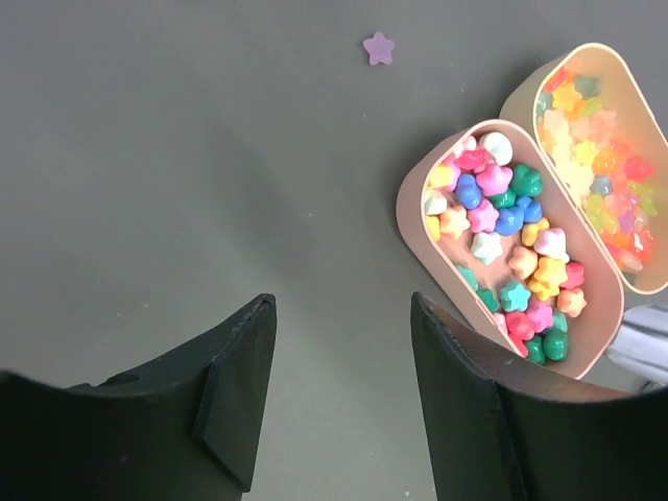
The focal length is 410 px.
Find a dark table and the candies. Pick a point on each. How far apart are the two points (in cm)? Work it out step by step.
Dark table: pixel (158, 158), depth ≈ 23.2 cm
Candies: pixel (492, 213), depth ≈ 28.6 cm
Offset across the image ≈ 21.3 cm
Depth offset = 28.6 − 23.2 = 5.4 cm
Total distance = √(offset across the image² + depth offset²) = √(21.3² + 5.4²) = 22.0 cm
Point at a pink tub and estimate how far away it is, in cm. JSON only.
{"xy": [410, 204], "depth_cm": 25.2}
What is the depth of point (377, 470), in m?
0.286
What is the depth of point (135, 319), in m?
0.231
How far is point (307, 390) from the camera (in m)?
0.267
